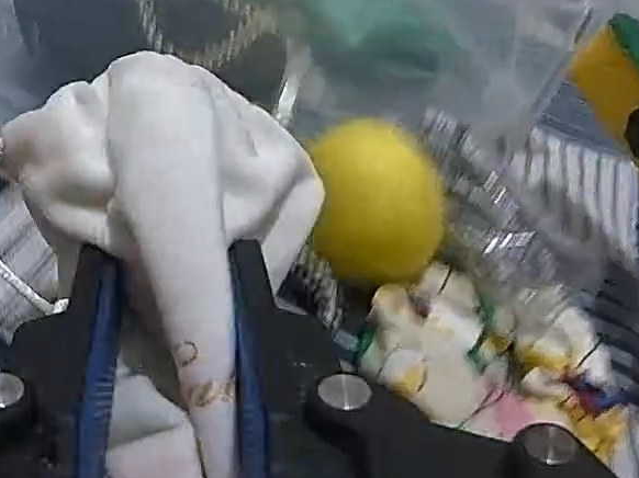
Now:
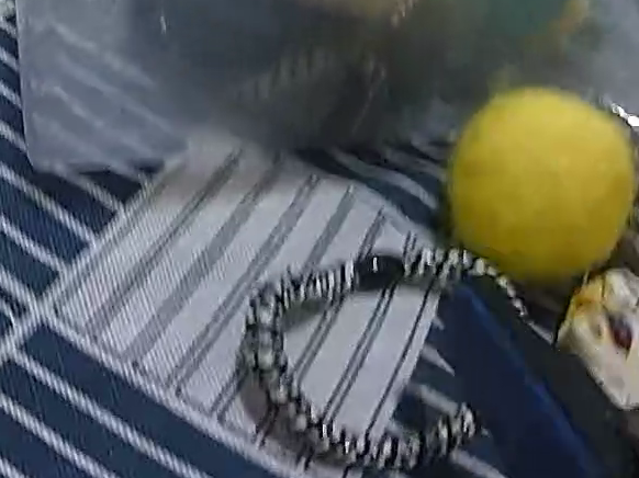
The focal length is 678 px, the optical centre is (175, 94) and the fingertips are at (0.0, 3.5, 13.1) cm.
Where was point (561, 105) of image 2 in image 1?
[373, 128]
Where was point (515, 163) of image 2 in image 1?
[332, 176]
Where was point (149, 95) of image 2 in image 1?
[21, 107]
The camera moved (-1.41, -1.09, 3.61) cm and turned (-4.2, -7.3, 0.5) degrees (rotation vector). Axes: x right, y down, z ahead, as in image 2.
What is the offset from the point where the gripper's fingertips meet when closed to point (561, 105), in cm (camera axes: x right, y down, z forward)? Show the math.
Match in image 1: (373, 128)
Lens distortion: too large to triangulate
Depth: about 14.4 cm
Right of the camera: about 9.3 cm
Down from the camera: about 0.3 cm
From the fingertips = (right, down, depth) - fingertips = (9.3, 0.3, 14.4) - (0.0, 3.5, 13.1) = (9.3, -3.2, 1.3) cm
Would closing now pinch that exact spot? no
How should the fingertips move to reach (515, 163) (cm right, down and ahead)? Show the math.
Match in image 1: (332, 176)
Lens distortion: too large to triangulate
Depth: about 14.0 cm
Right of the camera: about 7.7 cm
Down from the camera: about 1.6 cm
From the fingertips = (right, down, depth) - fingertips = (7.7, 1.6, 14.0) - (0.0, 3.5, 13.1) = (7.7, -1.9, 0.9) cm
Would closing now pinch that exact spot? no
